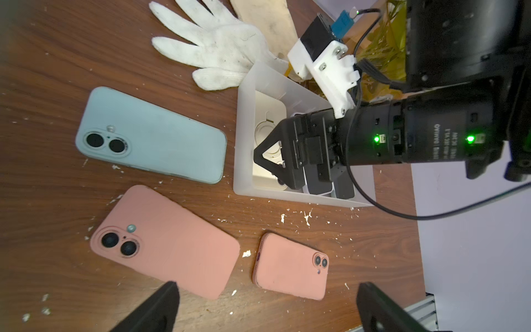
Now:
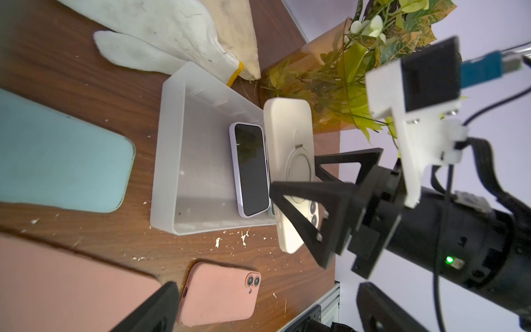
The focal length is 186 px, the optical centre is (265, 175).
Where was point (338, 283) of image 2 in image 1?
[432, 296]
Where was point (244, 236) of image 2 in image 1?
[307, 217]
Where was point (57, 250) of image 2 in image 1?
[175, 203]
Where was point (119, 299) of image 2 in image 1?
[211, 247]
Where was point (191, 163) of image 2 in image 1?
hidden
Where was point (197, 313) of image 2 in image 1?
[270, 278]
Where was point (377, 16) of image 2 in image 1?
out of view
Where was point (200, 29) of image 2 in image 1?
[254, 46]
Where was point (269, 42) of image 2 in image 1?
hidden
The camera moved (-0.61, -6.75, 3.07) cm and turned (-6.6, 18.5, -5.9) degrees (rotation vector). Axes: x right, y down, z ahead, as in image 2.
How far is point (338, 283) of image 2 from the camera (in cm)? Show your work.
Match in image 1: (432, 296)
Lens distortion: small, but non-square pixels can throw off triangulation
Estimated depth ≈ 69.8 cm
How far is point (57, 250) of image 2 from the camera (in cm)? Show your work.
Match in image 1: (175, 203)
Lens distortion: small, but non-square pixels can throw off triangulation
Estimated depth ≈ 16.0 cm
